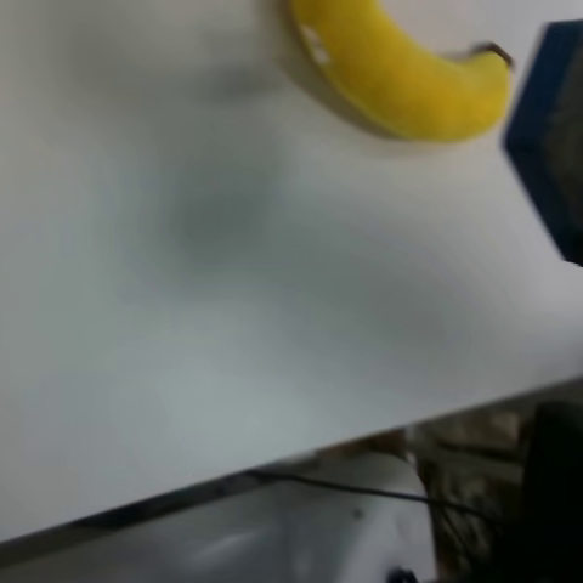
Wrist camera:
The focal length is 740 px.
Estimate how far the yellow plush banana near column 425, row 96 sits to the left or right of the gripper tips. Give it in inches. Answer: Right 5.0 in
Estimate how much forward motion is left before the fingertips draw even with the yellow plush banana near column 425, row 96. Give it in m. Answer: 0.325 m
